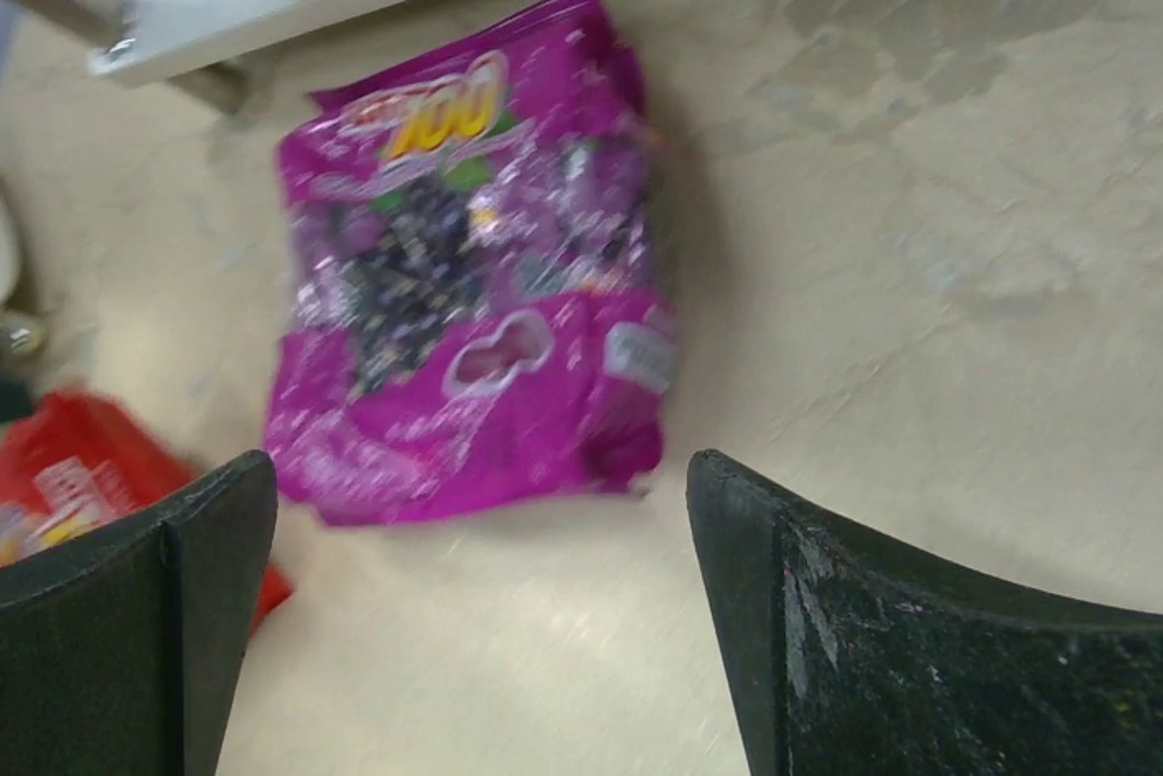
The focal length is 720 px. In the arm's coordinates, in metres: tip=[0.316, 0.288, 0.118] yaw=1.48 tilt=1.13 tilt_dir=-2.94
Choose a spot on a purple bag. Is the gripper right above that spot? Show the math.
Purple bag: pixel (478, 368)
Spot straight below the gripper: (586, 473)
Offset right in the image ≈ -0.039 m
Offset up in the image ≈ 0.034 m
Image right, in the arm's axes = (cos(yaw), sin(yaw)) = (cos(1.48), sin(1.48)) = (0.091, 0.996)
Image up, in the arm's axes = (-sin(yaw), cos(yaw)) = (-0.996, 0.091)
Move = offset right · image right + offset up · image up = -0.039 · (0.091, 0.996) + 0.034 · (-0.996, 0.091) = (-0.037, -0.036) m
Goal = tip + move = (0.316, 0.288) + (-0.037, -0.036) = (0.279, 0.252) m
Distance to move = √((-0.037)² + (-0.036)²) = 0.052 m
Lined up (within 0.02 m)? 0.052 ≥ 0.02, so no
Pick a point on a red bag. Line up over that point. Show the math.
Red bag: pixel (81, 470)
Spot straight below the gripper: (586, 473)
Offset right in the image ≈ -0.219 m
Offset up in the image ≈ 0.006 m
Image right, in the arm's axes = (cos(yaw), sin(yaw)) = (cos(1.48), sin(1.48)) = (0.091, 0.996)
Image up, in the arm's axes = (-sin(yaw), cos(yaw)) = (-0.996, 0.091)
Move = offset right · image right + offset up · image up = -0.219 · (0.091, 0.996) + 0.006 · (-0.996, 0.091) = (-0.026, -0.218) m
Goal = tip + move = (0.316, 0.288) + (-0.026, -0.218) = (0.290, 0.070) m
Distance to move = √((-0.026)² + (-0.218)²) = 0.220 m
Lined up to begin with (within 0.02 m)? 0.220 ≥ 0.02, so no
